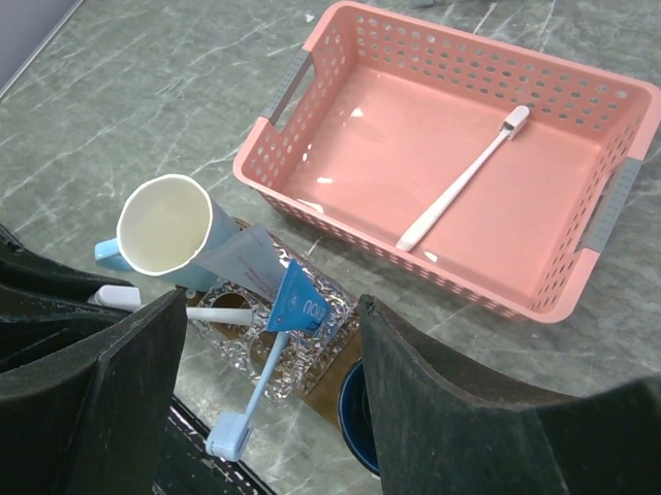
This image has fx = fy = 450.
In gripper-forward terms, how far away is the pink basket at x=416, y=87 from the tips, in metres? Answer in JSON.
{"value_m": 0.357}
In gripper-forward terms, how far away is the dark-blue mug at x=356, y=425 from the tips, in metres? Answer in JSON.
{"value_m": 0.023}
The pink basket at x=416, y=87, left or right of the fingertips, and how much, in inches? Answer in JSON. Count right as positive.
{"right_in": 5.6}
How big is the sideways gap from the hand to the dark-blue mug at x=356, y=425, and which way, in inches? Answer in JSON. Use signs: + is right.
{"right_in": 2.1}
